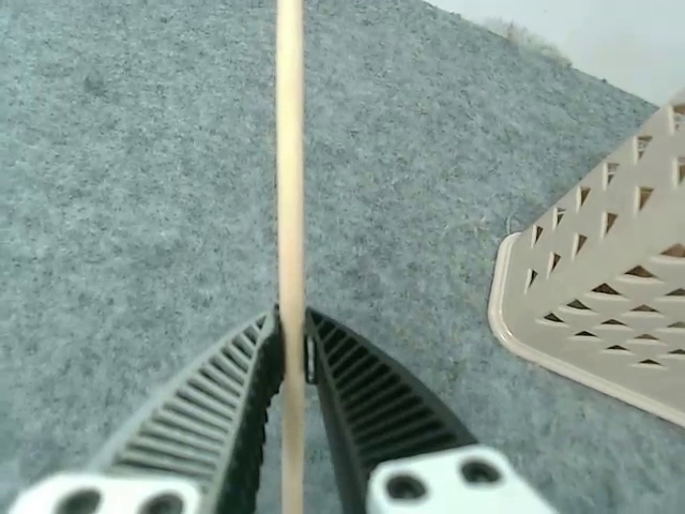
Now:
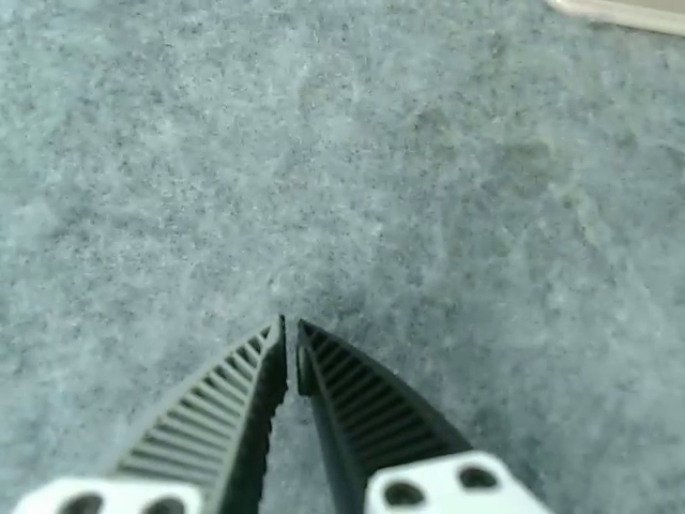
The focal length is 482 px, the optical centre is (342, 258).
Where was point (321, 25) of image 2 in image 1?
hidden
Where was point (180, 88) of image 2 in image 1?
[178, 355]
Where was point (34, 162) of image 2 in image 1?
[20, 405]
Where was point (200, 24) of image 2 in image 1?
[211, 297]
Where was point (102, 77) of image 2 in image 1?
[109, 331]
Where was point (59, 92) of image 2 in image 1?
[65, 337]
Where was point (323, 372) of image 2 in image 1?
on the gripper
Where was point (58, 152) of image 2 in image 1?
[46, 399]
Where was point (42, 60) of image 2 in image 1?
[58, 301]
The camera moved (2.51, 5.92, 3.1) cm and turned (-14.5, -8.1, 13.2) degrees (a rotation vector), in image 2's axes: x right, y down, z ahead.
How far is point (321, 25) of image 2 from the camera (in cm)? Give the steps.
Same point in image 1: hidden, so can't triangulate
Depth ~ 18.4 cm
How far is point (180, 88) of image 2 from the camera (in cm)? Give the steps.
Same point in image 1: (178, 355)
Lens distortion: small
With the camera's turn undone = (178, 355) rotated by (14.5, 8.1, -13.2) degrees = (265, 257)
Disparity in y = 257 - 88 = 169 px
Pixels from centre = 257 - 258 = -1 px
Depth = (focal length * move down - pixels from centre * move ahead) / disparity = (482 * 5.92 - (-1) * 3.1) / 169 = (2853.44 - (-3.1)) / 169 = 2856.54 / 169 = 16.9 cm
